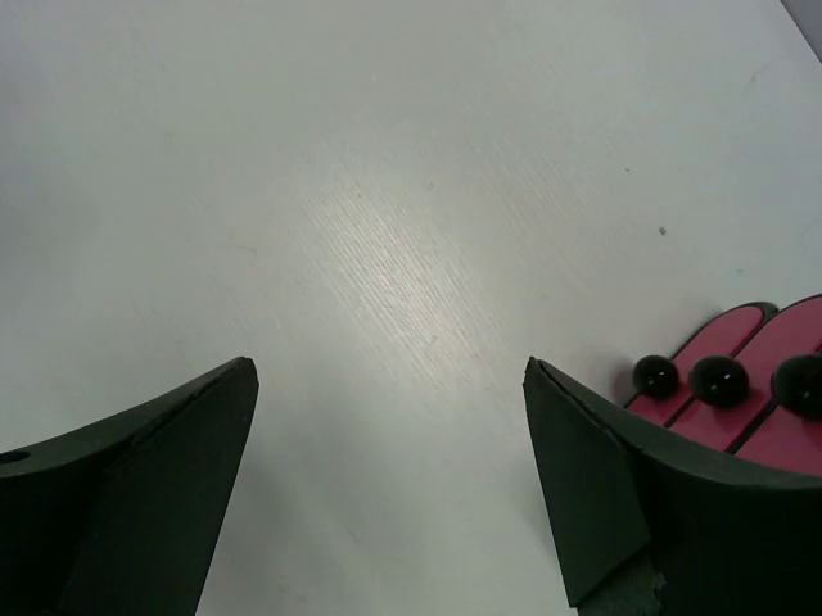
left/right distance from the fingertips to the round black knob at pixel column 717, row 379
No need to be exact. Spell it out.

One hundred seventy-seven millimetres right

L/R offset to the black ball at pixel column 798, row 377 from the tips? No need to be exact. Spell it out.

One hundred eighty-two millimetres right

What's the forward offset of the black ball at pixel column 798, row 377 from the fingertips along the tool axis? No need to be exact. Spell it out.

Forty-one millimetres

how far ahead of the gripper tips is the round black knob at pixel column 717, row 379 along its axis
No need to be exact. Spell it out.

Sixty-eight millimetres

